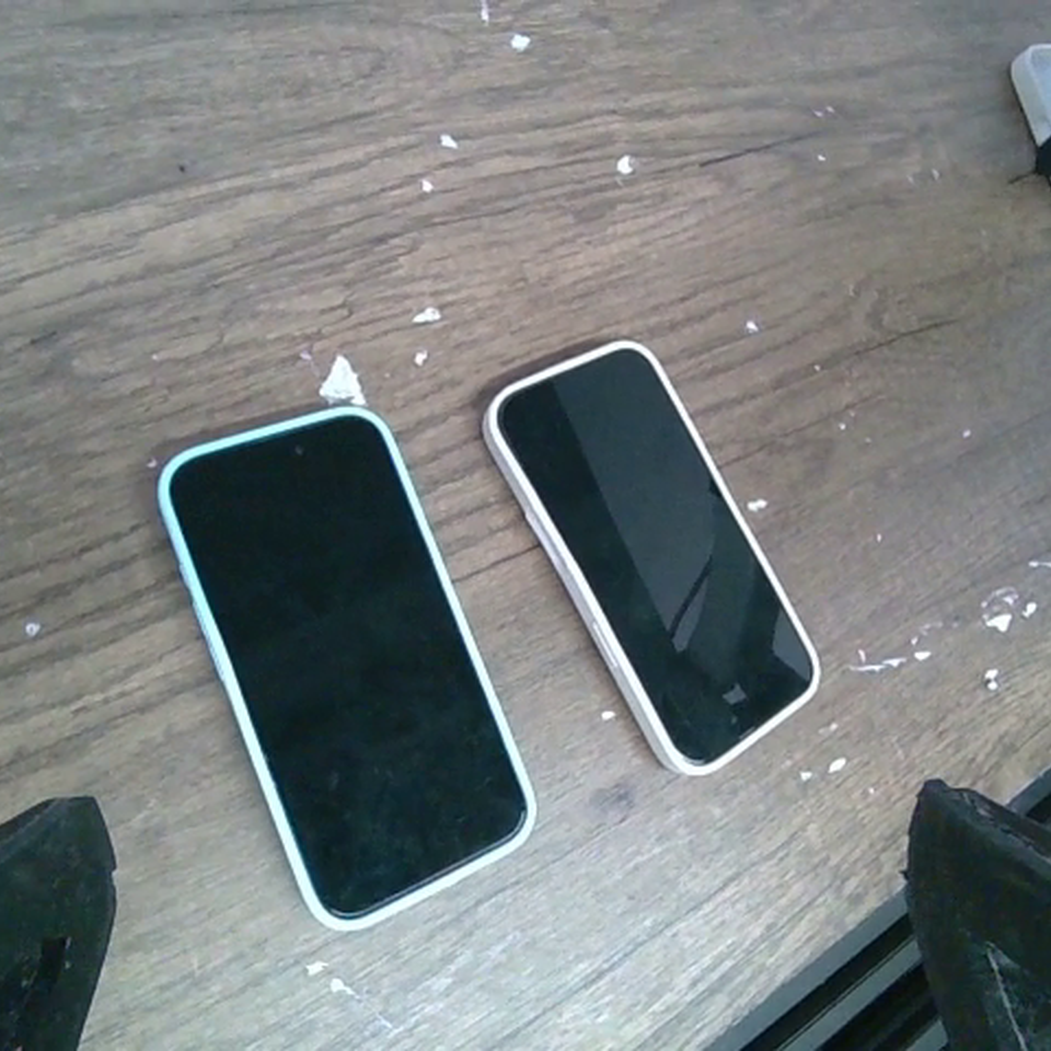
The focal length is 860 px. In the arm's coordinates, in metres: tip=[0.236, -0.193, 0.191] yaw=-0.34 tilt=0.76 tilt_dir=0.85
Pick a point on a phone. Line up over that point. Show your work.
Phone: pixel (375, 732)
Spot straight below the gripper: (313, 794)
Error right in the image ≈ 0.018 m
Error up in the image ≈ 0.018 m
Image right, in the arm's axes = (cos(yaw), sin(yaw)) = (cos(-0.34), sin(-0.34)) = (0.943, -0.333)
Image up, in the arm's axes = (-sin(yaw), cos(yaw)) = (0.333, 0.943)
Move = error right * image right + error up * image up = 0.018 * (0.943, -0.333) + 0.018 * (0.333, 0.943) = (0.023, 0.011) m
Goal = tip + move = (0.236, -0.193) + (0.023, 0.011) = (0.259, -0.182) m
Length of the move = sqrt(0.023^2 + 0.011^2) = 0.025 m
Lined up to begin with (within 0.02 m)? 0.025 >= 0.02, so no
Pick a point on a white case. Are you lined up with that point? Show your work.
White case: pixel (535, 513)
Spot straight below the gripper: (313, 794)
Error right in the image ≈ 0.070 m
Error up in the image ≈ 0.092 m
Image right, in the arm's axes = (cos(yaw), sin(yaw)) = (cos(-0.34), sin(-0.34)) = (0.943, -0.333)
Image up, in the arm's axes = (-sin(yaw), cos(yaw)) = (0.333, 0.943)
Move = error right * image right + error up * image up = 0.070 * (0.943, -0.333) + 0.092 * (0.333, 0.943) = (0.097, 0.063) m
Goal = tip + move = (0.236, -0.193) + (0.097, 0.063) = (0.333, -0.130) m
Length of the move = sqrt(0.097^2 + 0.063^2) = 0.116 m
Lined up (within 0.02 m)? 0.116 >= 0.02, so no
